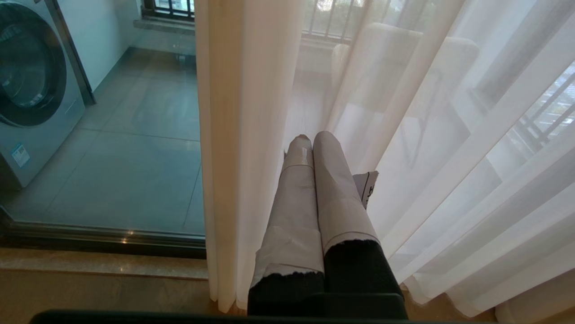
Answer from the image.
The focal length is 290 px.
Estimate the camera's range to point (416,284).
approx. 42.1 inches
